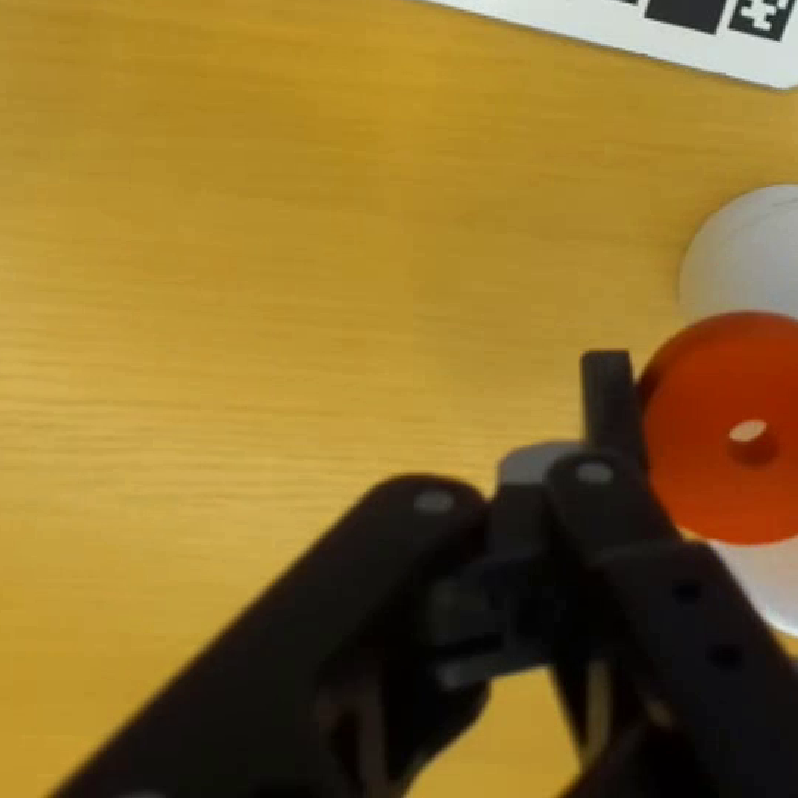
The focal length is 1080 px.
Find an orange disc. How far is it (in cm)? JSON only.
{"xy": [756, 372], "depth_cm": 16.1}
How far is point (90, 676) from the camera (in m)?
0.375
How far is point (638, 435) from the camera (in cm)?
13.8
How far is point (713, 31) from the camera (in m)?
0.285
